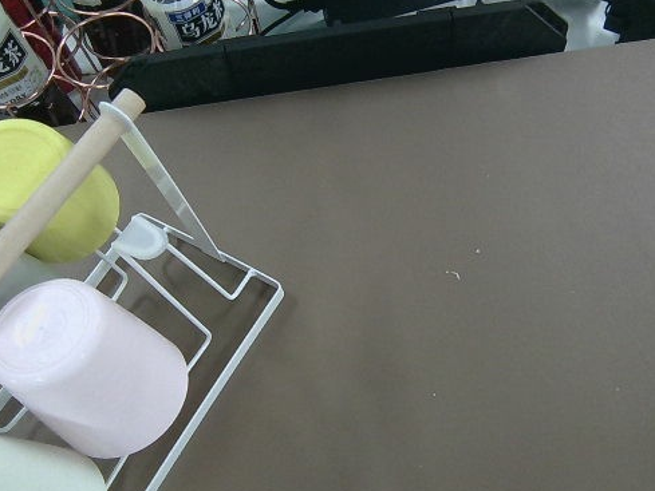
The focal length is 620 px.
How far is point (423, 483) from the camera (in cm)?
40.2
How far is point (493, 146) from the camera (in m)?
0.505
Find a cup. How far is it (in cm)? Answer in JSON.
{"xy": [94, 372], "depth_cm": 28.3}
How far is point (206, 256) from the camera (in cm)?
47.2
